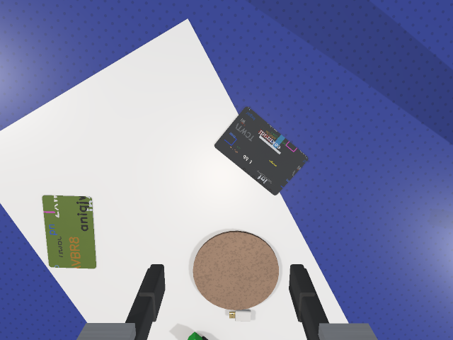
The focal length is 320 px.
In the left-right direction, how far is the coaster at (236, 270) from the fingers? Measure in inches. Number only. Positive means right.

+0.4

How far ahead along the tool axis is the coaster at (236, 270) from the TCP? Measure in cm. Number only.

18.3

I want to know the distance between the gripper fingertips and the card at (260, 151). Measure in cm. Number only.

19.7

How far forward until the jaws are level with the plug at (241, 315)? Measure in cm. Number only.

17.9

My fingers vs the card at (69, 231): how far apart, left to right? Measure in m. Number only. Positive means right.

-0.175

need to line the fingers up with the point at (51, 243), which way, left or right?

left

